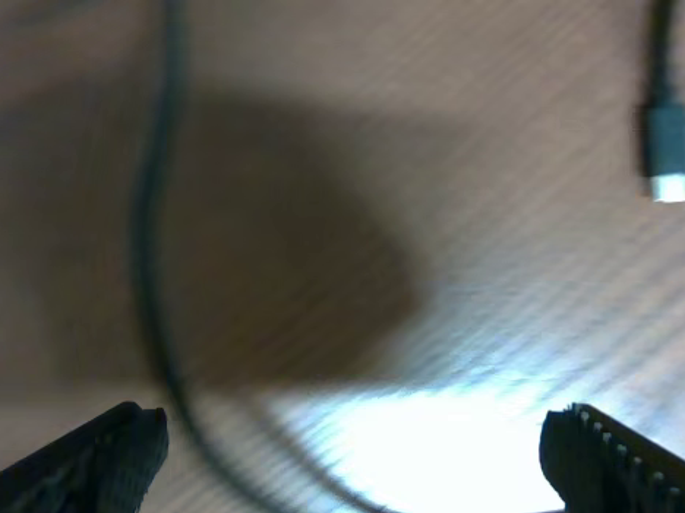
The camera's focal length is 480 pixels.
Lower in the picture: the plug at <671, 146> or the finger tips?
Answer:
The finger tips are lower in the picture.
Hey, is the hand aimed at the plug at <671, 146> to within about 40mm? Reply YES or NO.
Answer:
NO
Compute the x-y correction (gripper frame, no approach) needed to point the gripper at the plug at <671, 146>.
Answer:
Move 9.2cm right and 4.2cm up.
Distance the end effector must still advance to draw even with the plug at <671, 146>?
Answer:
It's 6.8cm.
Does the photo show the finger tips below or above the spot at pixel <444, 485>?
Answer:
The finger tips appear above the spot at pixel <444, 485> in the photo.
